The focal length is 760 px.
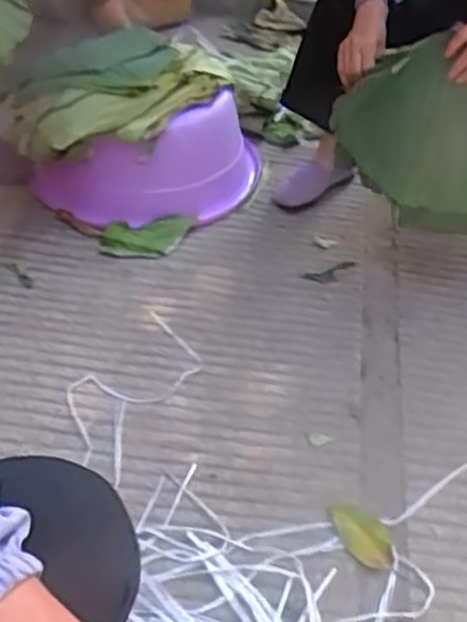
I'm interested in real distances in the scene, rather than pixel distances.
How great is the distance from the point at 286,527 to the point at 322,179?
2.498 ft

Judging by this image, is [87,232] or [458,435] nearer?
[458,435]

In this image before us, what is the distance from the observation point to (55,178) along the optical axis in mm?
1383

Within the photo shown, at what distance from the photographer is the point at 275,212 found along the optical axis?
144.1 cm

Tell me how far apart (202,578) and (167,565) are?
4.7 cm

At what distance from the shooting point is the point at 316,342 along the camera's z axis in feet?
4.031

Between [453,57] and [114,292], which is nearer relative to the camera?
[453,57]

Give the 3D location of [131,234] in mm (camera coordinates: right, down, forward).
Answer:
(-176, -136, 1369)

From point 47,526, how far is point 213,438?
62.3 cm

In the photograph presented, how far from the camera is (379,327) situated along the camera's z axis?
125.4 centimetres

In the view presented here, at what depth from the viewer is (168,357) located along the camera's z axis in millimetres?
1191

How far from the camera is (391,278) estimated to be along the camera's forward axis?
1.338 metres

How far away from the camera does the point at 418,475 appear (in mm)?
1046

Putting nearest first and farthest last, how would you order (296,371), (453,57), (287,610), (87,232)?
(287,610)
(453,57)
(296,371)
(87,232)

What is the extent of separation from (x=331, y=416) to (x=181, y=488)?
240mm

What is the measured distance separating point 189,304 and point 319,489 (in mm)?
399

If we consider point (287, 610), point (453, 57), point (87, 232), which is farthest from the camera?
point (87, 232)

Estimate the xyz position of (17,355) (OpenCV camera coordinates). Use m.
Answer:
(-0.319, 0.066, 1.191)

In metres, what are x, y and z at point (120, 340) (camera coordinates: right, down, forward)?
(-0.172, 0.045, 1.217)

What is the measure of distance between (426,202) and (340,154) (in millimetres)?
178

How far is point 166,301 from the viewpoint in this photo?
126.7cm

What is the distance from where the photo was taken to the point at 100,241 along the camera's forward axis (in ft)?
4.494

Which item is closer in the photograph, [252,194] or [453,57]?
[453,57]
